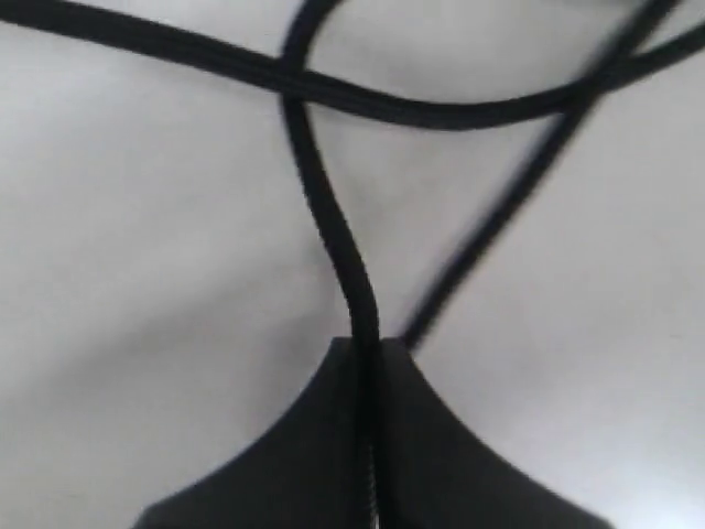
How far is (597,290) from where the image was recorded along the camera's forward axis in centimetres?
17.3

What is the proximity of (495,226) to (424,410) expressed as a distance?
0.270 feet

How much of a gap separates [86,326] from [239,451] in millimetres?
57

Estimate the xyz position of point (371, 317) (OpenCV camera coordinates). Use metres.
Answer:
(0.004, 0.016, 0.118)

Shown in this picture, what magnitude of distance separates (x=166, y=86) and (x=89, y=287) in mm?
53

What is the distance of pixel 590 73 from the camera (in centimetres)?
14.7

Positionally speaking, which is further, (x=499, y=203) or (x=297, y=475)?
(x=499, y=203)

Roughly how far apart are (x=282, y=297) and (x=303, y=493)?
89 mm

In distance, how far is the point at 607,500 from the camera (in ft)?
0.685

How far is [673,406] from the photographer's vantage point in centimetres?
20.0

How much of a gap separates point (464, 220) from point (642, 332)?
8.1 centimetres

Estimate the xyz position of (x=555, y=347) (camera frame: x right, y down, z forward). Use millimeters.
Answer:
(66, 34, 176)

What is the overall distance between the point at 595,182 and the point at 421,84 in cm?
6.2

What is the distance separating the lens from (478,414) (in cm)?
17.8

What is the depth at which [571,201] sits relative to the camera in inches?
6.27

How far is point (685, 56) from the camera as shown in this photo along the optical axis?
5.91 inches

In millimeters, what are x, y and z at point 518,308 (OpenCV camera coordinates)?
(51, 20, 167)

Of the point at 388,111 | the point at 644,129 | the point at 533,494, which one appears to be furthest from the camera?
the point at 644,129

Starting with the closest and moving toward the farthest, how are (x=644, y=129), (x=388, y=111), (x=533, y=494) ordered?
(x=533, y=494) → (x=388, y=111) → (x=644, y=129)

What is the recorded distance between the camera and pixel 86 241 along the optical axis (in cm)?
13.1

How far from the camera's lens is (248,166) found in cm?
13.5

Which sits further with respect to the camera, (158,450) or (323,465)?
(158,450)
